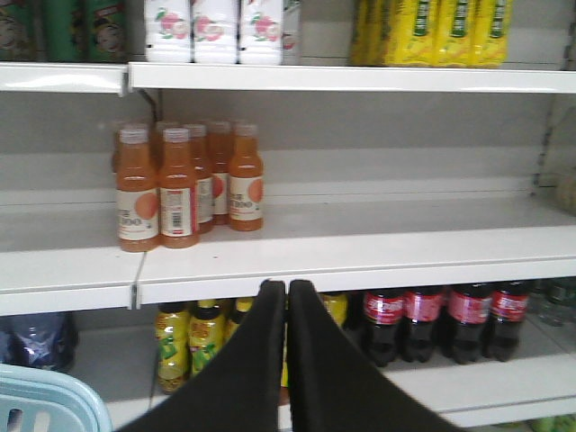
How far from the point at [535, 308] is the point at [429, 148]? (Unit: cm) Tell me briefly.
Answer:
Estimated: 50.3 cm.
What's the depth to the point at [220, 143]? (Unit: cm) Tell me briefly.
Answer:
Somewhere near 81.9 cm.
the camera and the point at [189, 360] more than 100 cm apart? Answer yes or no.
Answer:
no
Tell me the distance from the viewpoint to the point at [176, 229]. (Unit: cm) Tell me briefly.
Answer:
It's about 72.8 cm away.
